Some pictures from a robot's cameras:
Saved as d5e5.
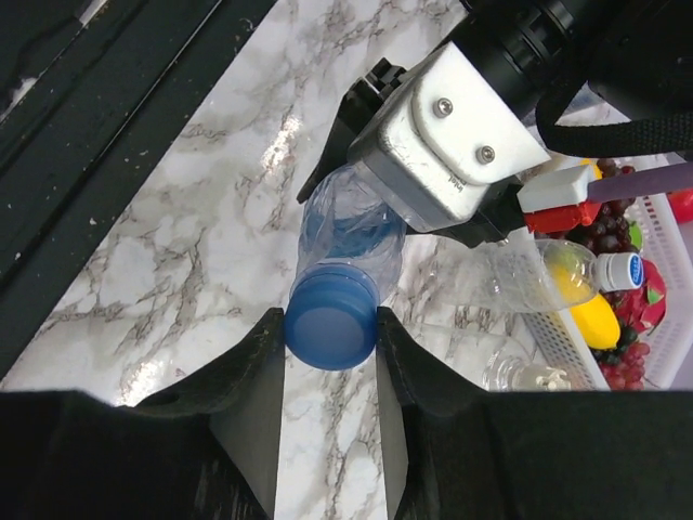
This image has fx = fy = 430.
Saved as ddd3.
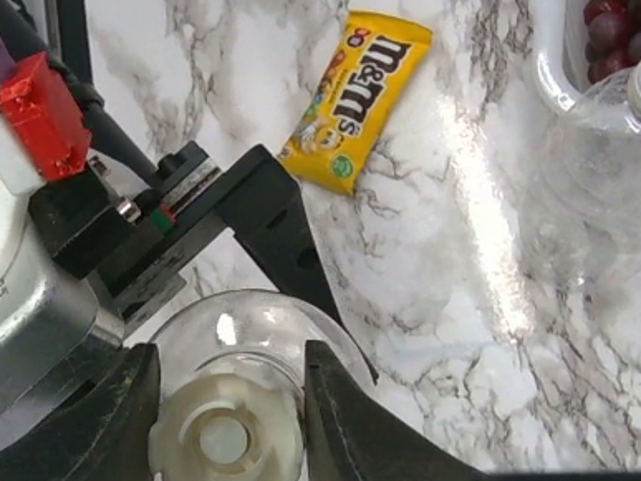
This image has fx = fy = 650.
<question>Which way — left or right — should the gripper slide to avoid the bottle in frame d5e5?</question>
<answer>Left</answer>
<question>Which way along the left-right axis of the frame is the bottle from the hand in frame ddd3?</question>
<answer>Right</answer>
